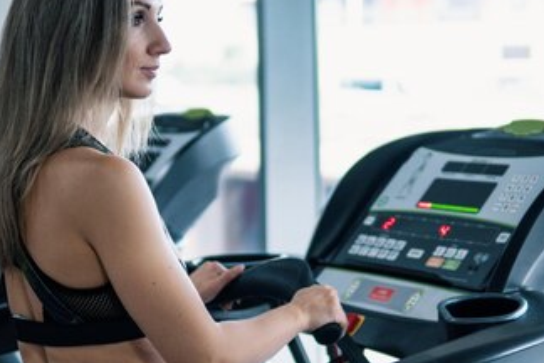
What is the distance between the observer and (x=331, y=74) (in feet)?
13.3

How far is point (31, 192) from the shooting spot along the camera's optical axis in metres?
1.87

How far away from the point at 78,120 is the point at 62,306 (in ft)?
0.83

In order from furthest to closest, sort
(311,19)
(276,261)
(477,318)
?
(311,19)
(276,261)
(477,318)

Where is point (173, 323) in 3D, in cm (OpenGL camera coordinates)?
(-13, -18, -176)

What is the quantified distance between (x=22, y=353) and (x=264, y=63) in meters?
2.02

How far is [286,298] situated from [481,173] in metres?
0.42

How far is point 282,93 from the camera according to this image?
394 centimetres

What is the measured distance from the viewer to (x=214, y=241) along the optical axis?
475 cm

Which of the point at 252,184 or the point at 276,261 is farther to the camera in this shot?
the point at 252,184

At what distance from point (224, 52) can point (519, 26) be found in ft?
3.94

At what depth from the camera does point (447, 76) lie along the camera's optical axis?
3741 millimetres

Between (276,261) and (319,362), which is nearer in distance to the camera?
(276,261)

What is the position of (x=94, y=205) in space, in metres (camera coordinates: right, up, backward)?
(-0.23, -0.03, -1.78)

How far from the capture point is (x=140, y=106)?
2.15 metres

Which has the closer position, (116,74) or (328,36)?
(116,74)

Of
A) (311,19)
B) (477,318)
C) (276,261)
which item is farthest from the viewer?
(311,19)

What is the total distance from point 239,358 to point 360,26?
7.57ft

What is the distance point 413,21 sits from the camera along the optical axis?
382 centimetres

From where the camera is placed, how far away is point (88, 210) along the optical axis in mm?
1789

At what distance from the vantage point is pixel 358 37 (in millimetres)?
3985

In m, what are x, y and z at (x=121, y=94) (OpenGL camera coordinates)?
(-0.21, 0.12, -1.96)

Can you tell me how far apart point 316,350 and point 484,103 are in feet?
3.29
